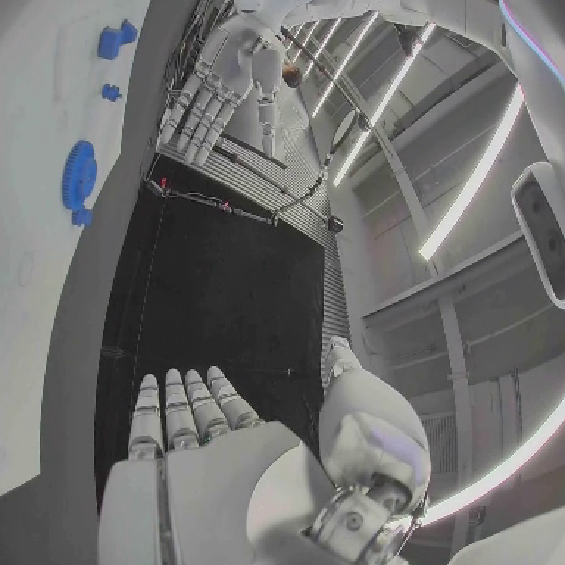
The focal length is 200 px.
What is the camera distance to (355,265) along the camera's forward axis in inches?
92.00

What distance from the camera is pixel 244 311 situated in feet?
3.664

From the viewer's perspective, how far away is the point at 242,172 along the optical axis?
4.339ft

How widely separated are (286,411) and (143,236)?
3.838 ft

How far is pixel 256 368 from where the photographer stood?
3.544ft

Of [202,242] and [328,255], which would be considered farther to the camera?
[328,255]

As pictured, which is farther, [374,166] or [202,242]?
[374,166]

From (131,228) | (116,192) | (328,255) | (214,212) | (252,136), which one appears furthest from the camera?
(328,255)

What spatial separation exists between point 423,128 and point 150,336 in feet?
12.574

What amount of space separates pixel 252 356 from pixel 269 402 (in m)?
0.246

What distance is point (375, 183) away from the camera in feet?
9.072

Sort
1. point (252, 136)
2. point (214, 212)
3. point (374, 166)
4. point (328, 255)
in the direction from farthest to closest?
point (374, 166)
point (328, 255)
point (214, 212)
point (252, 136)

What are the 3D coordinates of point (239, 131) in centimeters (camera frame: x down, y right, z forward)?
(-41.9, -14.1, 60.7)

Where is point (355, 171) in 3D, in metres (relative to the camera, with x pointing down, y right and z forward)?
(-1.468, 1.194, 2.987)

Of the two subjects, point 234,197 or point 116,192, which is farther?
point 234,197

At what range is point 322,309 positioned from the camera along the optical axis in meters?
1.558

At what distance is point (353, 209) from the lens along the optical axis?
278.1 centimetres

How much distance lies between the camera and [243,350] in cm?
106.1

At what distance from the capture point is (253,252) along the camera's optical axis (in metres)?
1.232

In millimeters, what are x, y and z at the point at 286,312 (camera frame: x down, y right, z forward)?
(160, 24, 1305)

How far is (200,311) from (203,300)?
0.047 metres

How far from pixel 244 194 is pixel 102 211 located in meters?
1.047

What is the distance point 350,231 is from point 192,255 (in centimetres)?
209.0
